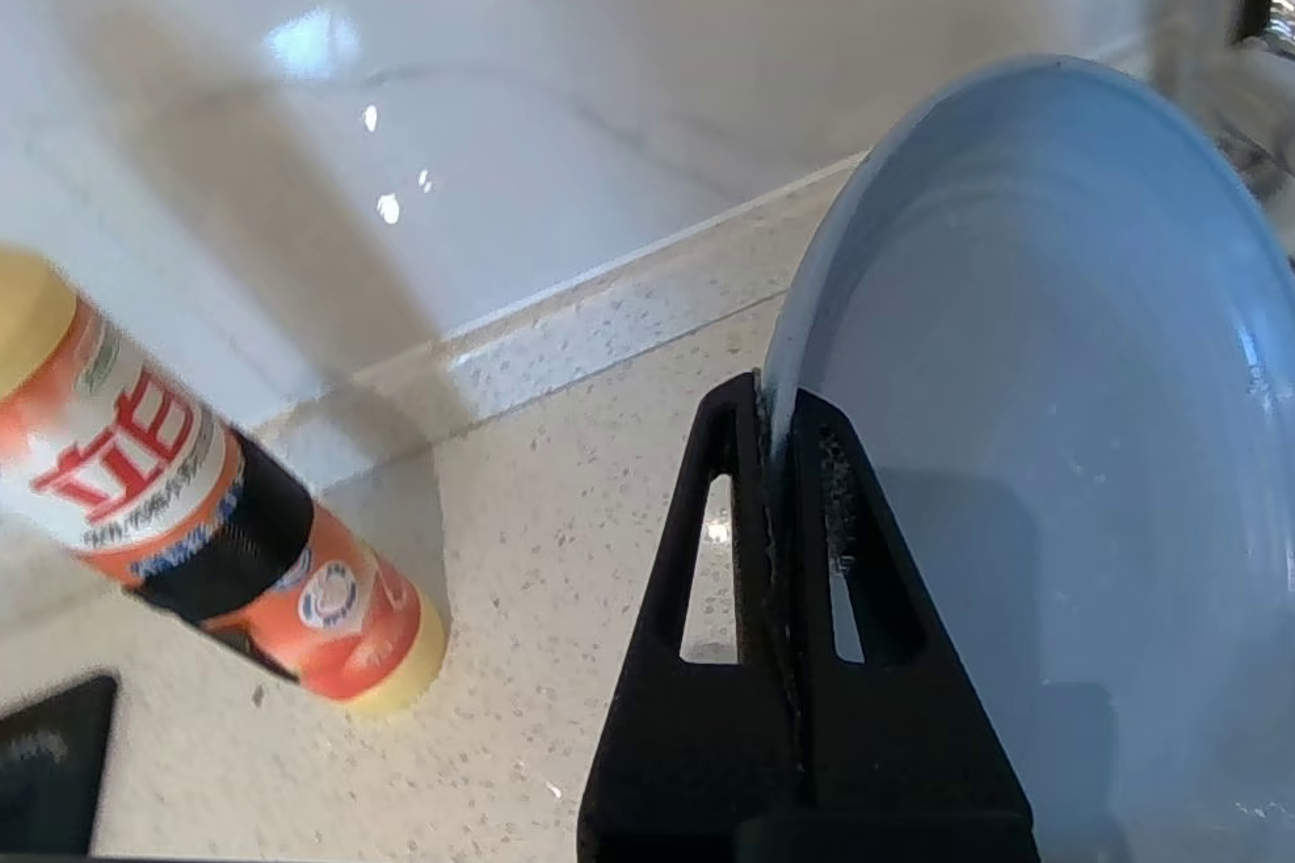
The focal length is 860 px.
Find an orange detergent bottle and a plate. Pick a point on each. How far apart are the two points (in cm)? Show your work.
Orange detergent bottle: at (142, 488), depth ≈ 22.7 cm
Plate: at (1087, 459), depth ≈ 19.1 cm
Offset in the image plane ≈ 23.6 cm
Depth offset = 22.7 - 19.1 = 3.6 cm
Distance = √(offset in the image plane² + depth offset²) = √(23.6² + 3.6²) = 23.9 cm
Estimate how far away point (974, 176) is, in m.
0.17
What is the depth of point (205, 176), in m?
0.32
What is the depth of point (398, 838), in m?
0.31
